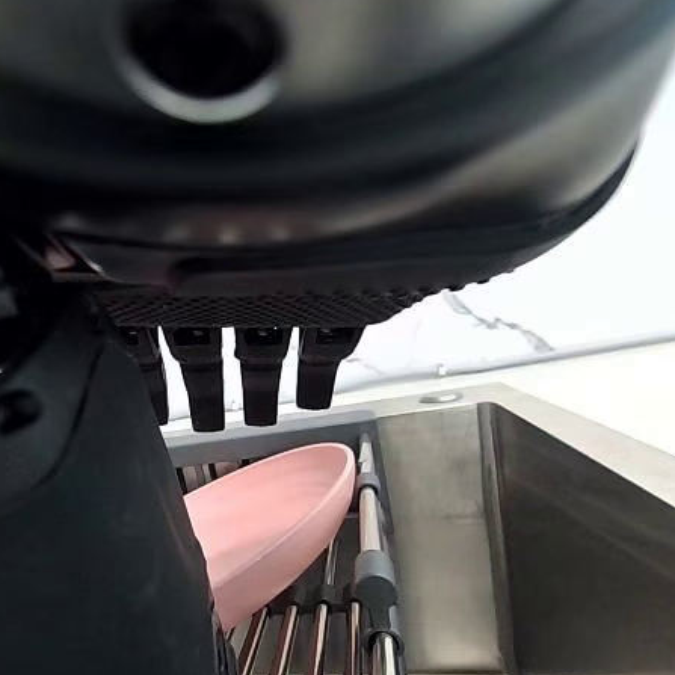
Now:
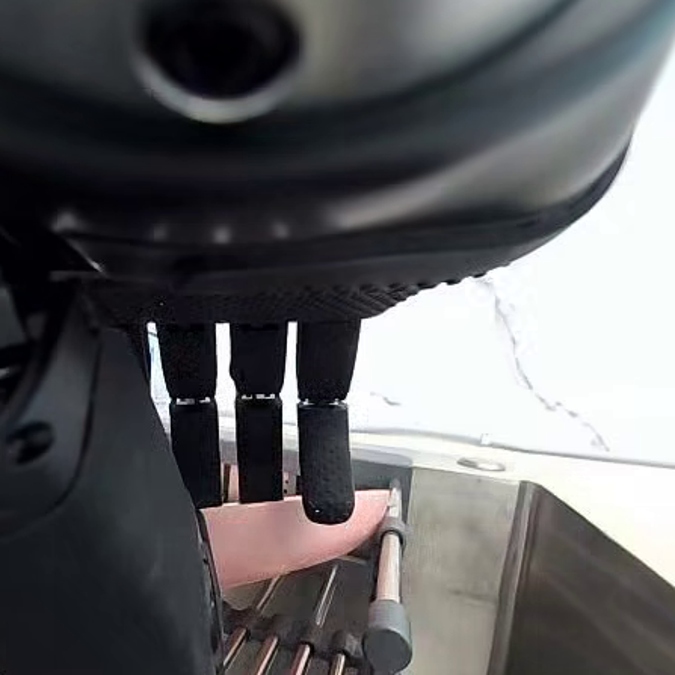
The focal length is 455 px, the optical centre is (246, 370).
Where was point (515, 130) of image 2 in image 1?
on the gripper
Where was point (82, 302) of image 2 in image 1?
on the gripper
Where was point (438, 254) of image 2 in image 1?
on the gripper
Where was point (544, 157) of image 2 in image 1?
on the gripper
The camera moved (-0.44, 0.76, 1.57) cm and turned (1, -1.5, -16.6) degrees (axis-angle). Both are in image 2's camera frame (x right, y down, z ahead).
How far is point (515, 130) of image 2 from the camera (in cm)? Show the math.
In image 1: it moves with the camera, so can't triangulate
Depth ≈ 5.3 cm
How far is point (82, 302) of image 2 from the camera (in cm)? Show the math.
In image 1: it moves with the camera, so can't triangulate
Depth ≈ 6.2 cm
